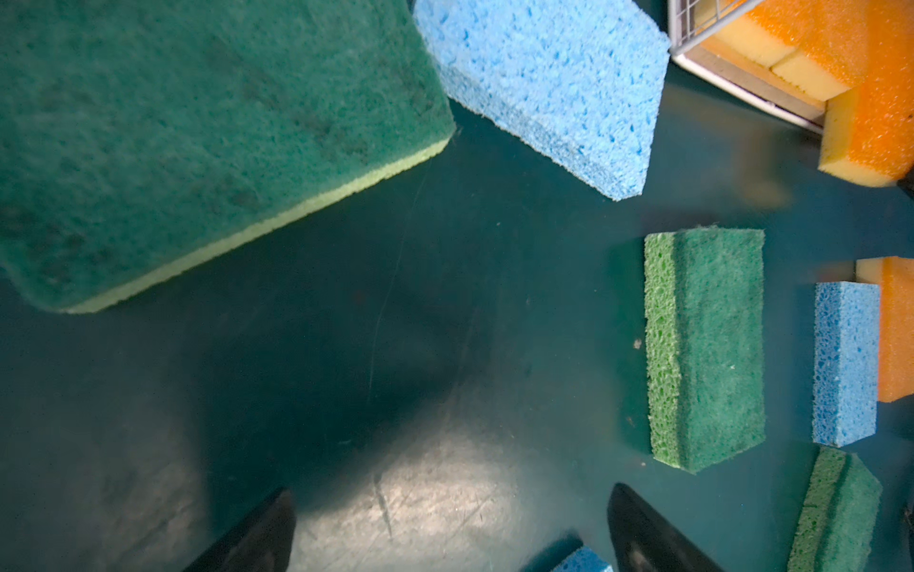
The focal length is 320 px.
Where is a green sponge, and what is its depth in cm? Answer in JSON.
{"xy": [702, 265], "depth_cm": 15.4}
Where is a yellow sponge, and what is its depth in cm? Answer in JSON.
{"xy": [826, 66], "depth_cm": 17.4}
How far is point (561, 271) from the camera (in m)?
0.147
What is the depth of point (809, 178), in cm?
23.8
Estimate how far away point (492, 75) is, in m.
0.114
